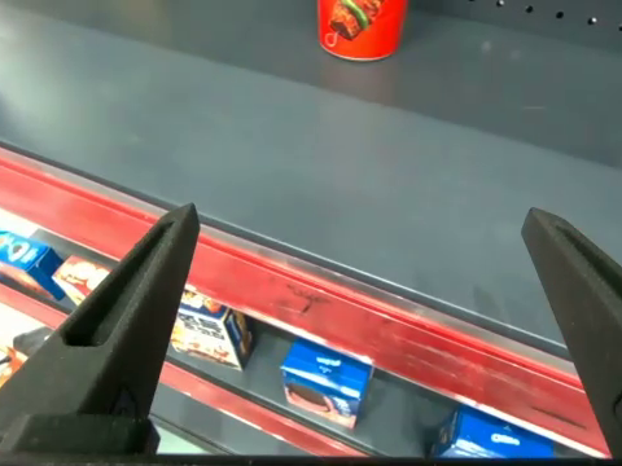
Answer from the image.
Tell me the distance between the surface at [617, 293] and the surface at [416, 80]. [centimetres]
Close to 31.0 centimeters.
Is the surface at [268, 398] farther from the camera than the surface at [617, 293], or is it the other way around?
The surface at [268, 398], it's more distant.
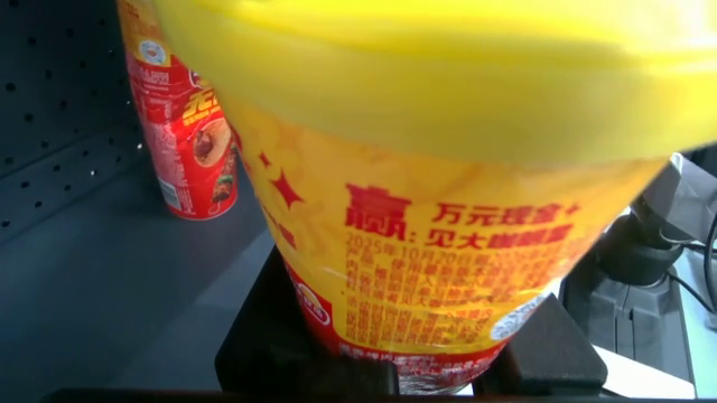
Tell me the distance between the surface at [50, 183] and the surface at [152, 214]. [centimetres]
Close to 8.0 centimeters.
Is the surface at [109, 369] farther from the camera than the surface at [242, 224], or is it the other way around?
The surface at [242, 224], it's more distant.
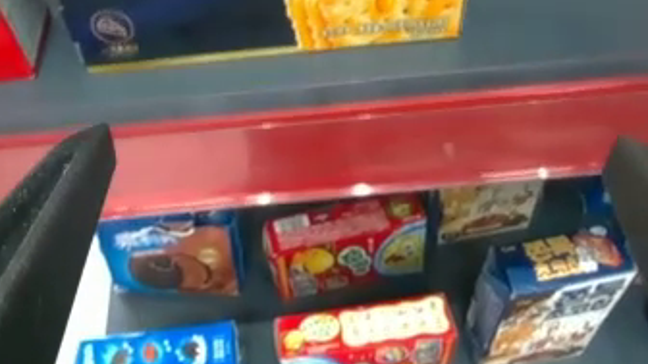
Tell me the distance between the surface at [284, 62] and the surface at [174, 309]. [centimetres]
Close to 42.3 centimeters.
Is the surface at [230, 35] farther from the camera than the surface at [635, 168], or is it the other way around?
The surface at [230, 35], it's more distant.
